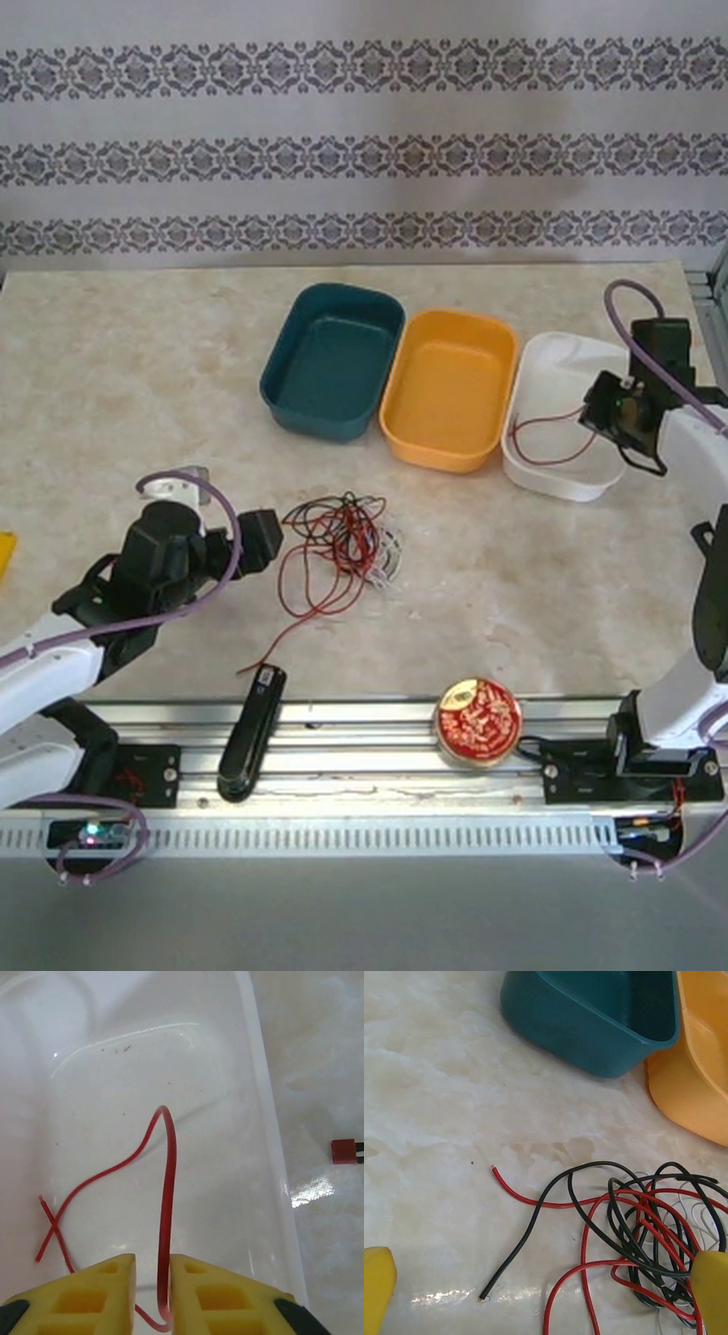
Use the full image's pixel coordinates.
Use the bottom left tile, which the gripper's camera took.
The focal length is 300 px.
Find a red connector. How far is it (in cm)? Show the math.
Position in the image: (343, 1151)
Edges: (343, 1139), (344, 1162)
Size in pixels = √((344 − 343)² + (1162 − 1139)²) = 23 px
Physical size ≈ 1.3 cm
Distance = focal length × physical size ÷ size in pixels = 300 × 1.3 ÷ 23 = 17.0 cm
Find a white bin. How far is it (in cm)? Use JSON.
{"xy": [264, 1122], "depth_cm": 12.0}
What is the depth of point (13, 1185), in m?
0.19
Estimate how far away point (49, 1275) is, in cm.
20.3
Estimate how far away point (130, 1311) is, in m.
0.07
